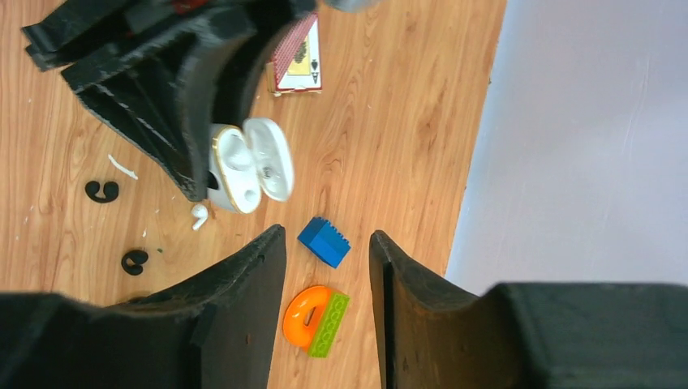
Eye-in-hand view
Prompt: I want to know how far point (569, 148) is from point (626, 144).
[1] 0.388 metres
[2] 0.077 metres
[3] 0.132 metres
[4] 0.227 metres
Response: [2]

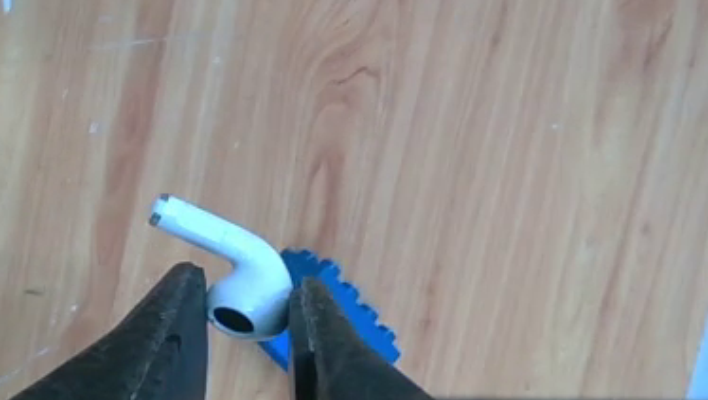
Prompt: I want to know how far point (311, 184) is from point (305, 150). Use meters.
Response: 0.016 metres.

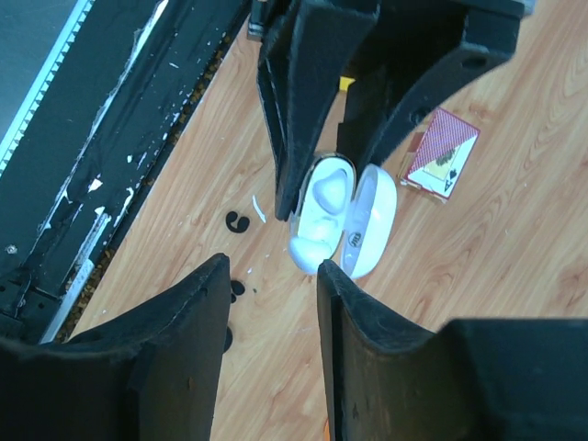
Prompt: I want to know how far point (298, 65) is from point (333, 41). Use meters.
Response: 0.016 metres.

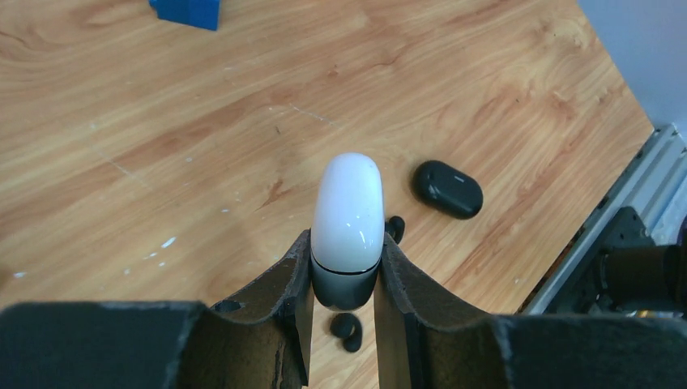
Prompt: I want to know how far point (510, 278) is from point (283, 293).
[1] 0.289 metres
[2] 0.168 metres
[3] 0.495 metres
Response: [1]

